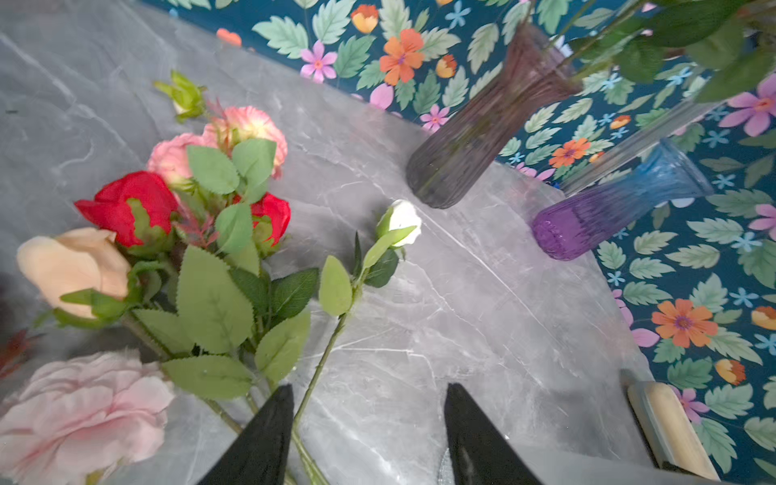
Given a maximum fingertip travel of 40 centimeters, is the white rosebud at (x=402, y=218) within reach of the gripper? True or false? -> true
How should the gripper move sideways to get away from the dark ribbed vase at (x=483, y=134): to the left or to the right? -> left
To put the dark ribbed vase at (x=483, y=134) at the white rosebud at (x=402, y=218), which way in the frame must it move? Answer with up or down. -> down
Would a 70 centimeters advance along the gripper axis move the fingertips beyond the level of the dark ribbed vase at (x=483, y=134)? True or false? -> true
